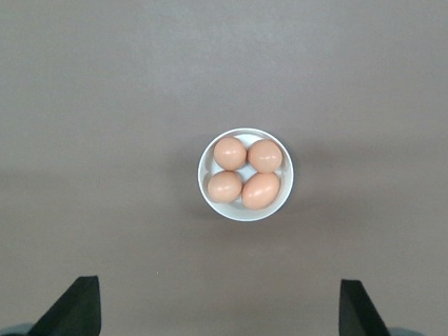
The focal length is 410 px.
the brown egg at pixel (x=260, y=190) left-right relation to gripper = right
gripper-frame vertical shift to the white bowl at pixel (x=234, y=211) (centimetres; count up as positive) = -7.3
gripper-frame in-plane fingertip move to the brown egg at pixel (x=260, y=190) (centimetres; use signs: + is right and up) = (2.7, -4.3)
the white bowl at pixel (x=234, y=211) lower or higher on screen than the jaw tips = higher
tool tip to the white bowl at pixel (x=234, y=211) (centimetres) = 35.9
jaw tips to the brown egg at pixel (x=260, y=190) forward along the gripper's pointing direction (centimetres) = 34.2
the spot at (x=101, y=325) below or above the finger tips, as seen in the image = below
